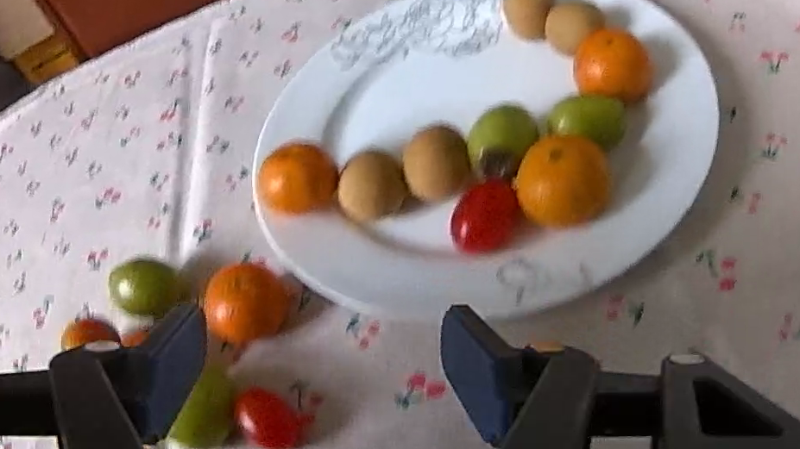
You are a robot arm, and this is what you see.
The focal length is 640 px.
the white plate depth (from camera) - 0.31 m
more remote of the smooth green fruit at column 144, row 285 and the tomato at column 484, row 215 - the smooth green fruit
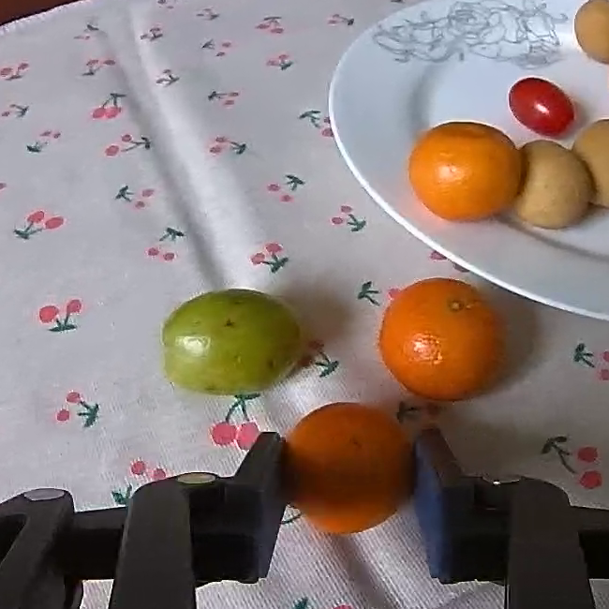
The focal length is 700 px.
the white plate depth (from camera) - 0.28 m
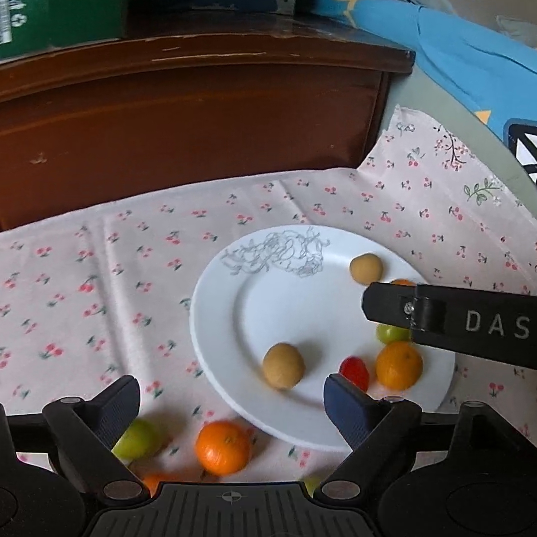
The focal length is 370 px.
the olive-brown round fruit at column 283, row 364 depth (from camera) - 0.22 m
